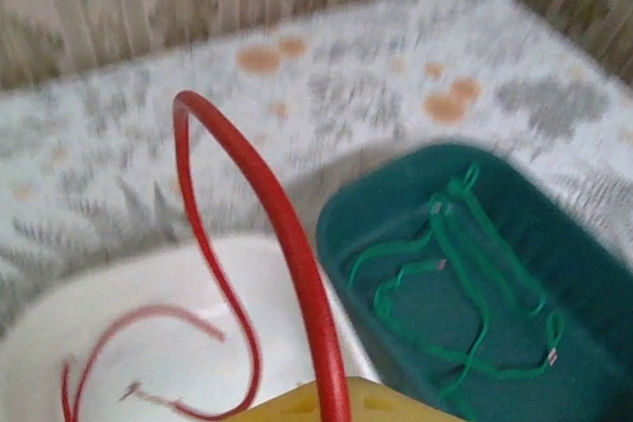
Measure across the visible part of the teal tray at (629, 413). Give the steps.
Actual size: about 13.2 cm
Opposite edges: (471, 412), (610, 253)
Apparent size = sqrt((610 - 471)^2 + (412 - 253)^2) = 211 px
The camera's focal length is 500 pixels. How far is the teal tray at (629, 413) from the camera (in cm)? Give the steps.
Distance = focal length * actual size / apparent size = 500 * 13.2 / 211 = 31.3 cm
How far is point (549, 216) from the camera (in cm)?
33.2
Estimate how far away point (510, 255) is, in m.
0.36
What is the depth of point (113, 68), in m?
0.43
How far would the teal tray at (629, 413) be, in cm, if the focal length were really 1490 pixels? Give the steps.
Distance = focal length * actual size / apparent size = 1490 * 13.2 / 211 = 93.2 cm
